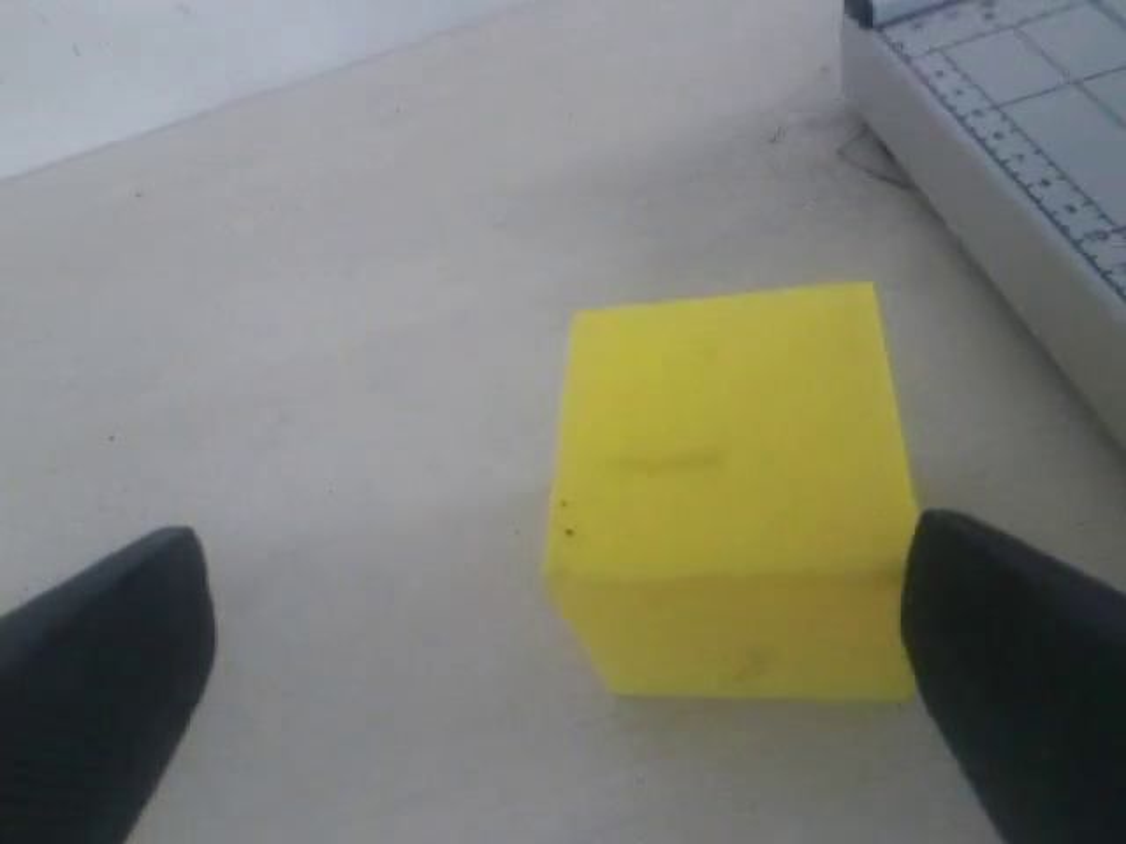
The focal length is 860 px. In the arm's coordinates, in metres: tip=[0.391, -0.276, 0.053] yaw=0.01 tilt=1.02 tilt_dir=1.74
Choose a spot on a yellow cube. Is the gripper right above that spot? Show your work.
Yellow cube: pixel (731, 484)
Where the gripper would land: (660, 759)
Offset right in the image: about 0.023 m
Offset up in the image: about 0.029 m
Image right, in the arm's axes = (cos(yaw), sin(yaw)) = (cos(0.01), sin(0.01)) = (1.000, 0.010)
Image up, in the arm's axes = (-sin(yaw), cos(yaw)) = (-0.010, 1.000)
Move = offset right * image right + offset up * image up = 0.023 * (1.000, 0.010) + 0.029 * (-0.010, 1.000) = (0.023, 0.029) m
New position = tip + move = (0.391, -0.276) + (0.023, 0.029) = (0.414, -0.247) m
Distance to move = sqrt(0.023^2 + 0.029^2) = 0.037 m
Lined up (within 0.02 m)? 0.037 >= 0.02, so no
